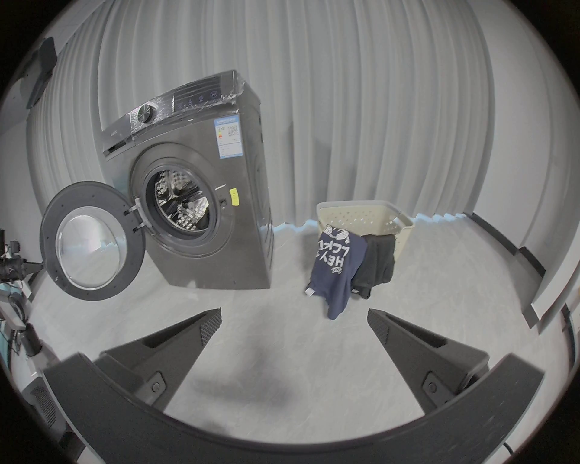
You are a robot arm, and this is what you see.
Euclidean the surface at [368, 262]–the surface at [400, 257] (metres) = 0.52
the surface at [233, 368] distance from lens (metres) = 0.43
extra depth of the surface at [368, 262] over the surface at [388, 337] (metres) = 0.44
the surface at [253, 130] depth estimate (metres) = 0.48
